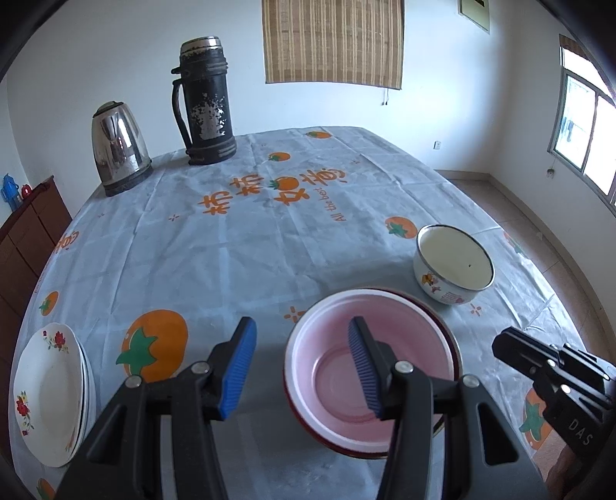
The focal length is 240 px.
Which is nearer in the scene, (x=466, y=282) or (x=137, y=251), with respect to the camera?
(x=466, y=282)

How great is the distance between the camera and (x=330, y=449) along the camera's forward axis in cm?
14.2

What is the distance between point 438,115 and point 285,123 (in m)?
1.60

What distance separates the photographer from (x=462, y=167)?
2.27 m

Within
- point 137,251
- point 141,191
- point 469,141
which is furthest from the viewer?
point 469,141

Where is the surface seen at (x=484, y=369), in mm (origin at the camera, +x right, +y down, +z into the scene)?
(195, 113, 175)

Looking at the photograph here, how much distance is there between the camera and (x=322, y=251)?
296 millimetres

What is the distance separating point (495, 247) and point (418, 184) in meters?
0.21

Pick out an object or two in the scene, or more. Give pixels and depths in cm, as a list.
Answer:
- tall black thermos (206, 102): 40.8 cm
- dark red bowl (448, 330): 15.0 cm
- steel kettle (119, 148): 40.8 cm
- pink bowl (335, 379): 16.8 cm
- white enamel bowl (454, 265): 26.7 cm

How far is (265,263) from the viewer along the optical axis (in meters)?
0.28

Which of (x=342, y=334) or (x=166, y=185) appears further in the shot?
(x=166, y=185)

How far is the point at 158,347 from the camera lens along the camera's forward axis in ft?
0.66

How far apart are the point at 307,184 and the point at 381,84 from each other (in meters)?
1.88

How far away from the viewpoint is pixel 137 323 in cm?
21.8

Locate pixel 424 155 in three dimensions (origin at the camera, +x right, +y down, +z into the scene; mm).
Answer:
(1315, -1150, 2087)

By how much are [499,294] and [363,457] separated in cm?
29.0

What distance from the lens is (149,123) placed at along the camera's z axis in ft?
4.25

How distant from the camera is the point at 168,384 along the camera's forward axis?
0.228 feet
